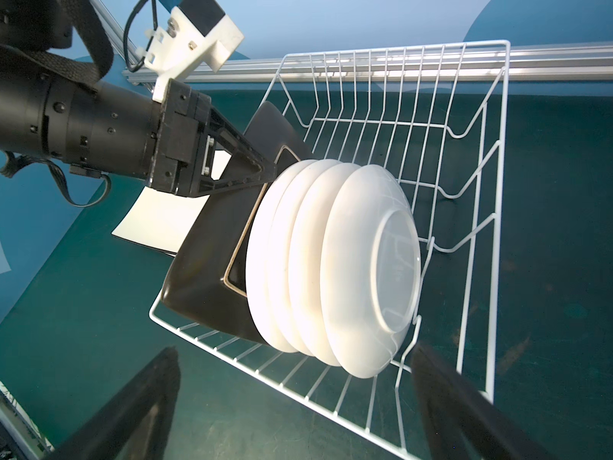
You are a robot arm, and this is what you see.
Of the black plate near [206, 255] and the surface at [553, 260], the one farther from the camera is the surface at [553, 260].
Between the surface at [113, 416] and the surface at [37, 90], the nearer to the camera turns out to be the surface at [113, 416].
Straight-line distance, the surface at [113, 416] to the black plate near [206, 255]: 6.0 in.
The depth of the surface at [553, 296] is 12.5 in.
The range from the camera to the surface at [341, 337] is 8.5 in.
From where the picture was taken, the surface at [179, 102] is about 6.0 in away.
